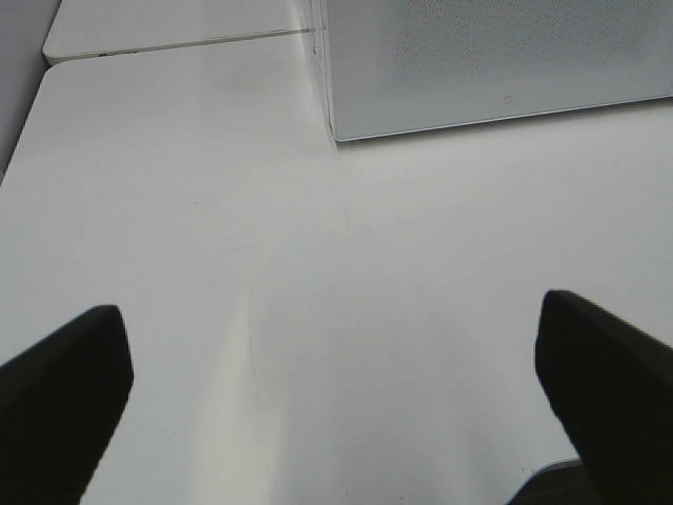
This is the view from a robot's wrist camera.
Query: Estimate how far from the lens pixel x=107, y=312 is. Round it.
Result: about 0.11 m
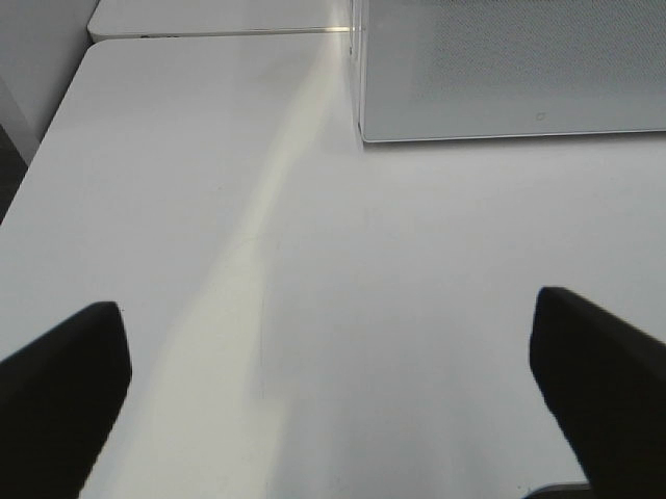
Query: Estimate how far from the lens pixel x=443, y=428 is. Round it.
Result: about 0.35 m
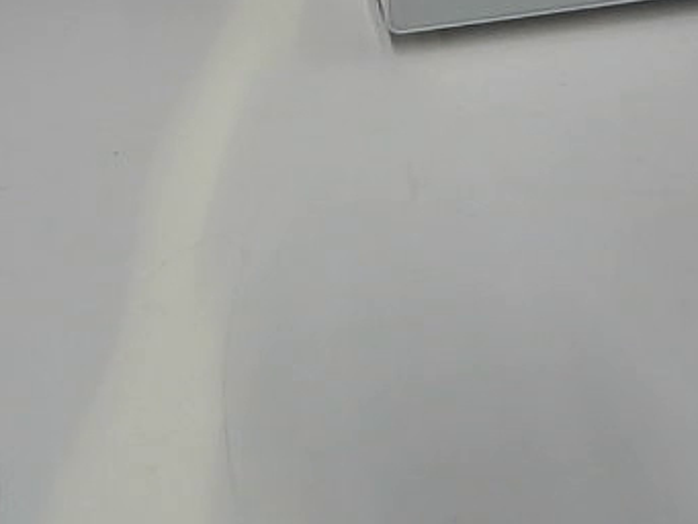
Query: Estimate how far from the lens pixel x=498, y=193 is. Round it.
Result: about 0.47 m
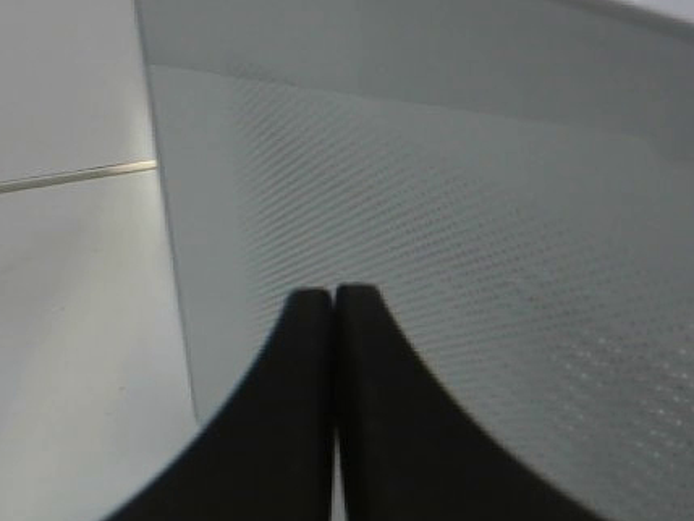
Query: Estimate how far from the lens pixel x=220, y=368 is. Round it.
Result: about 0.31 m
